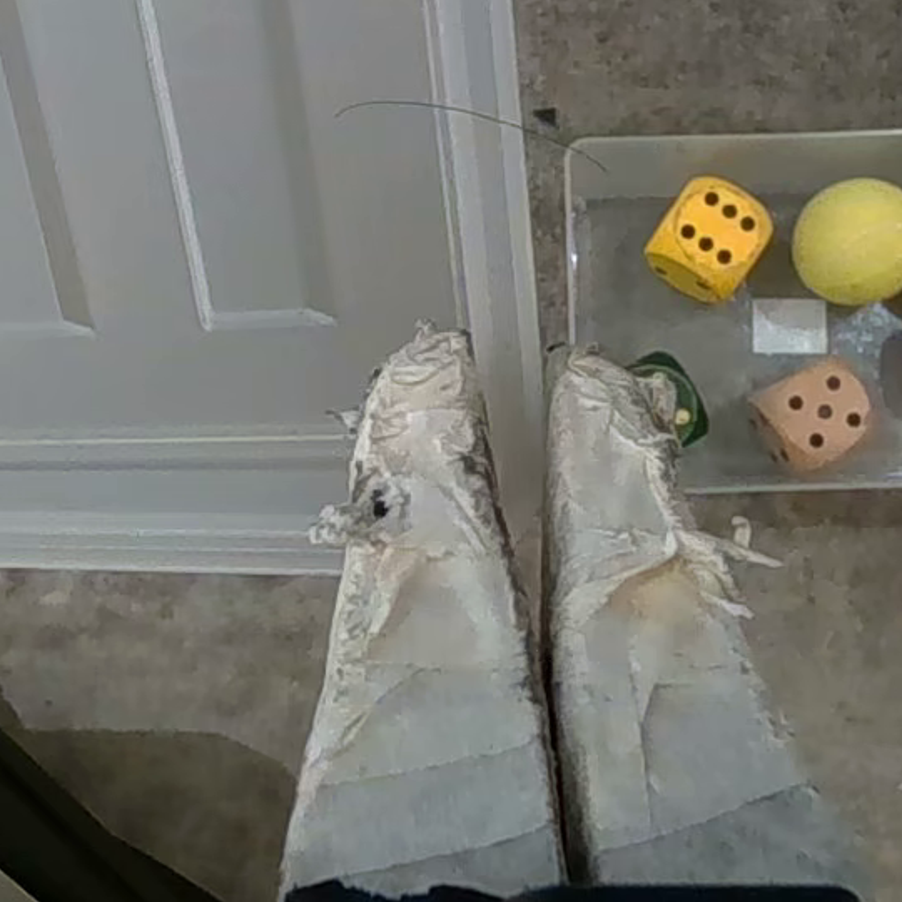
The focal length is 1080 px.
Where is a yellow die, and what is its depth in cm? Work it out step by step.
Location: (705, 248)
Opposite edges: (676, 287), (742, 191)
Span in the image = √((742 - 676)² + (287 - 191)²) = 116 px
Real span ≈ 6.0 cm
Distance = focal length · real span / span in the image = 1080 · 6.0 / 116 = 55.9 cm
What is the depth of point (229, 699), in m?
0.622
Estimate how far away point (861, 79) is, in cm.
62.2
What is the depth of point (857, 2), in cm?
62.5
